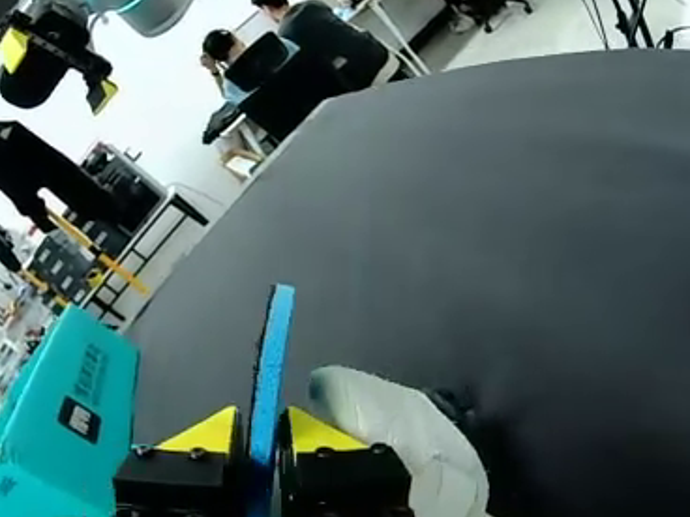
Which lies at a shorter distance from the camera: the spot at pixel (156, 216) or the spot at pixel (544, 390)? The spot at pixel (544, 390).
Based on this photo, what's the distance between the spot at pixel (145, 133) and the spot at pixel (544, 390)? 3.13 m.
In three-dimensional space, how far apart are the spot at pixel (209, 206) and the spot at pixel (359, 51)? 1.79 m.
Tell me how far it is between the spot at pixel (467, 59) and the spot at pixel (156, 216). 2.48 m.
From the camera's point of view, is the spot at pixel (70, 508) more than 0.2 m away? Yes.
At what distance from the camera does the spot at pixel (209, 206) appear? 3.03 m.
